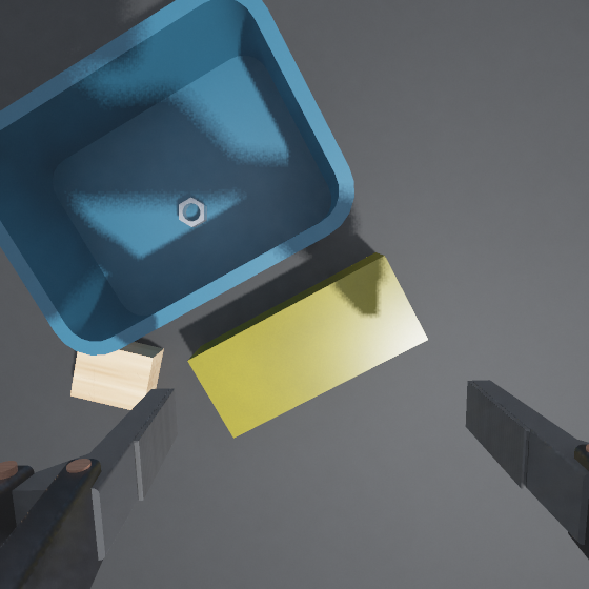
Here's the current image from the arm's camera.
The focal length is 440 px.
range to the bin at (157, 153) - 222 mm.
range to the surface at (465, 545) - 253 mm.
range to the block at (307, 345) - 210 mm.
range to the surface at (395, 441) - 244 mm.
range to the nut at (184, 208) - 221 mm.
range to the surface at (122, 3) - 214 mm.
